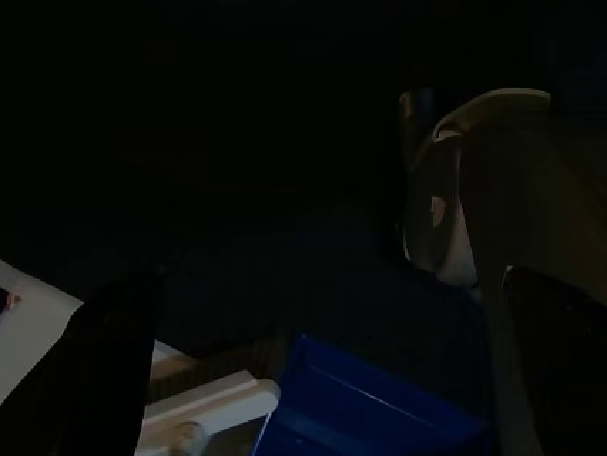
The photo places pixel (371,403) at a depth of 75.4 cm.
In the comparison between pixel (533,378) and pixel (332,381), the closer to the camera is pixel (533,378).
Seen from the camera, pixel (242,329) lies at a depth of 72.9 cm.
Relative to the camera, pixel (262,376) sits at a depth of 68.5 cm.
